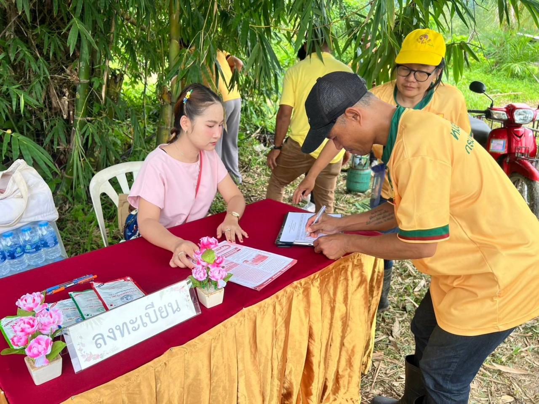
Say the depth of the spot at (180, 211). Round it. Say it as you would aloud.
One hundred ninety-nine centimetres.
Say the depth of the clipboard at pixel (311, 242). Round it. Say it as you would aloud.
One hundred seventy-seven centimetres.
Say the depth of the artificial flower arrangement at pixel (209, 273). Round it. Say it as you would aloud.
One hundred thirty-nine centimetres.
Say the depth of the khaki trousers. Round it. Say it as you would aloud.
Two hundred eighty-eight centimetres.
